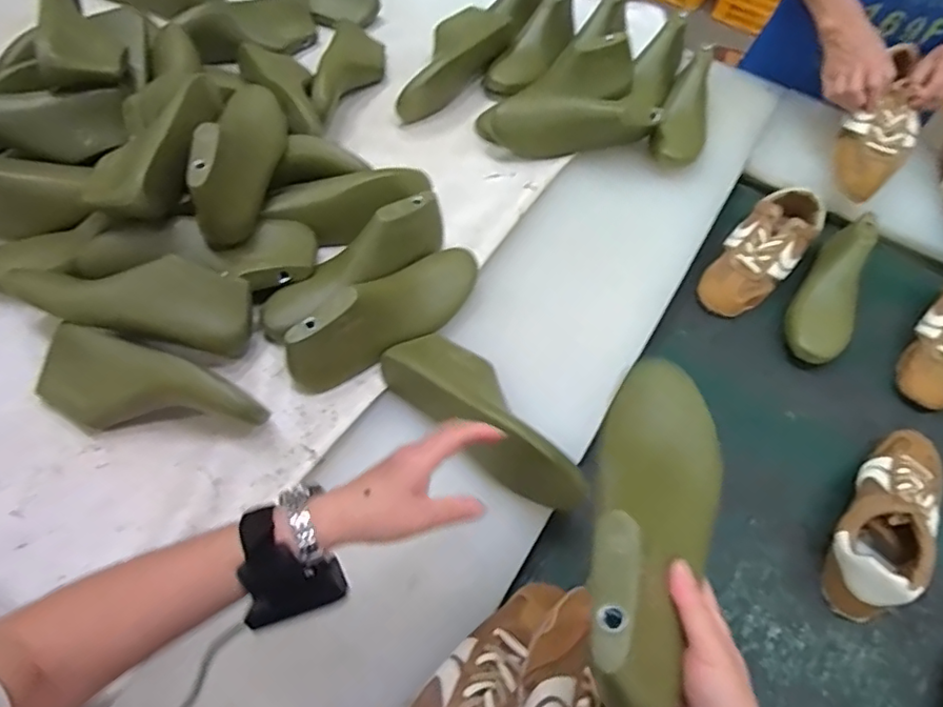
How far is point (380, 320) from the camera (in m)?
0.646
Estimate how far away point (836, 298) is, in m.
0.790
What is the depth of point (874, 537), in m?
0.629
